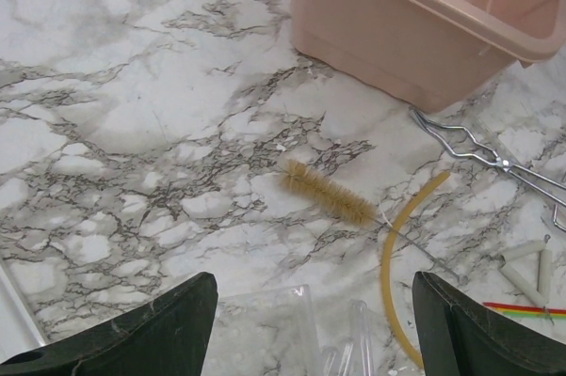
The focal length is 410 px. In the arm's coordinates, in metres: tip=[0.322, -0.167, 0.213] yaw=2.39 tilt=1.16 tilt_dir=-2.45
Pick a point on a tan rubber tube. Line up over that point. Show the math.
Tan rubber tube: at (386, 265)
Going straight down, the gripper lands at: (257, 316)
Offset right in the image ≈ 0.113 m
Offset up in the image ≈ 0.046 m
Image right, in the arm's axes = (cos(yaw), sin(yaw)) = (cos(2.39), sin(2.39)) = (-0.731, 0.683)
Image up, in the arm's axes = (-sin(yaw), cos(yaw)) = (-0.683, -0.731)
Move = offset right × image right + offset up × image up = 0.113 × (-0.731, 0.683) + 0.046 × (-0.683, -0.731) = (-0.114, 0.044) m
Target = tip + move = (0.322, -0.167) + (-0.114, 0.044) = (0.208, -0.123) m
Length of the move = √((-0.114)² + 0.044²) = 0.122 m
Lined up already (within 0.02 m)? 0.122 ≥ 0.02, so no
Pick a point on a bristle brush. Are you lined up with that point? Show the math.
Bristle brush: at (329, 193)
Going straight down, the gripper lands at: (257, 316)
Offset right in the image ≈ 0.053 m
Offset up in the image ≈ 0.104 m
Image right, in the arm's axes = (cos(yaw), sin(yaw)) = (cos(2.39), sin(2.39)) = (-0.731, 0.683)
Image up, in the arm's axes = (-sin(yaw), cos(yaw)) = (-0.683, -0.731)
Move = offset right × image right + offset up × image up = 0.053 × (-0.731, 0.683) + 0.104 × (-0.683, -0.731) = (-0.110, -0.040) m
Target = tip + move = (0.322, -0.167) + (-0.110, -0.040) = (0.212, -0.207) m
Length of the move = √((-0.110)² + (-0.040)²) = 0.117 m
Lined up (within 0.02 m)? 0.117 ≥ 0.02, so no
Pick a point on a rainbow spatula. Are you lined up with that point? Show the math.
Rainbow spatula: at (546, 313)
Going straight down, the gripper lands at: (257, 316)
Offset right in the image ≈ 0.287 m
Offset up in the image ≈ 0.007 m
Image right, in the arm's axes = (cos(yaw), sin(yaw)) = (cos(2.39), sin(2.39)) = (-0.731, 0.683)
Image up, in the arm's axes = (-sin(yaw), cos(yaw)) = (-0.683, -0.731)
Move = offset right × image right + offset up × image up = 0.287 × (-0.731, 0.683) + 0.007 × (-0.683, -0.731) = (-0.215, 0.191) m
Target = tip + move = (0.322, -0.167) + (-0.215, 0.191) = (0.107, 0.024) m
Length of the move = √((-0.215)² + 0.191²) = 0.288 m
Lined up (within 0.02 m)? 0.288 ≥ 0.02, so no
